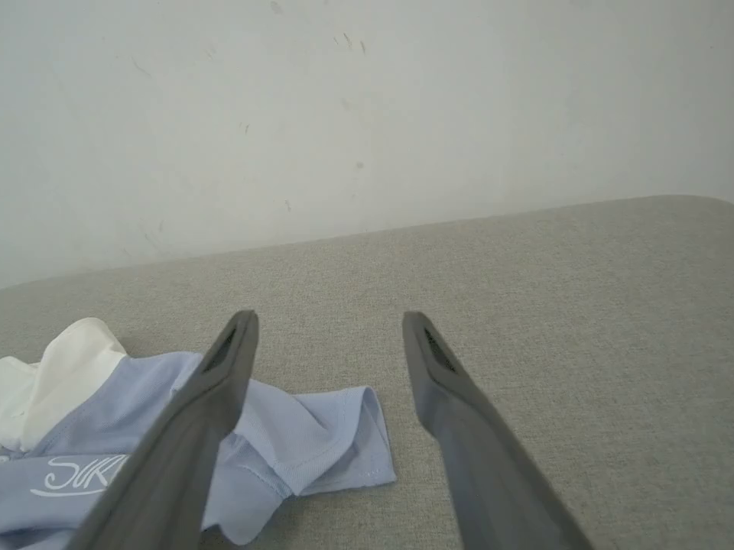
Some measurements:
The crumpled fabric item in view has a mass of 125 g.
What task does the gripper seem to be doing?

Picking up or handling clothing

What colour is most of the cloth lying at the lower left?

Most of the cloth is light blue.

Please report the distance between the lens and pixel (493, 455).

7.3 centimetres

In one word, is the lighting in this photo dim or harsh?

Dim

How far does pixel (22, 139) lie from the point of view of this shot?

51.5 centimetres

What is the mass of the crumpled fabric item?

125 g

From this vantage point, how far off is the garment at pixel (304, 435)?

22.2 centimetres

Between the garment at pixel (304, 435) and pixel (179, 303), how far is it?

23.9 centimetres

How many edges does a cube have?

Twelve edges

